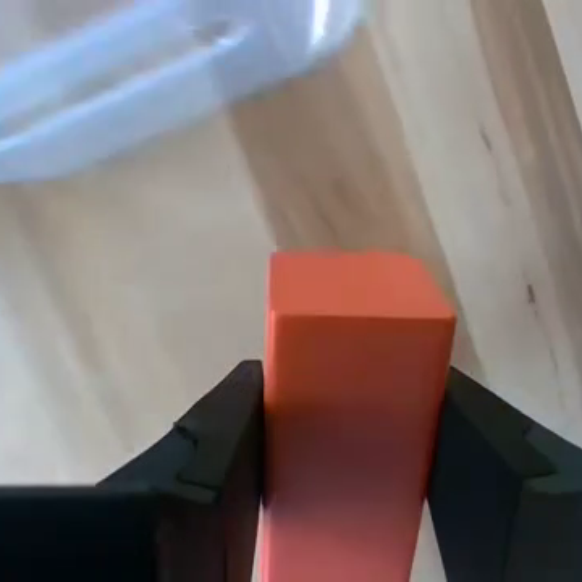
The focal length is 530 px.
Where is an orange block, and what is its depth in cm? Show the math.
Location: (359, 307)
Edges: (265, 414), (438, 421)
Size in the image = √((438 - 265)² + (421 - 414)²) = 173 px
Physical size ≈ 2.8 cm
Distance from the camera = focal length × physical size / size in the image = 530 × 2.8 / 173 = 8.6 cm
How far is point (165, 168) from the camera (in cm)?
15.4
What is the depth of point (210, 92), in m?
0.15
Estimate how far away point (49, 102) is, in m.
0.15
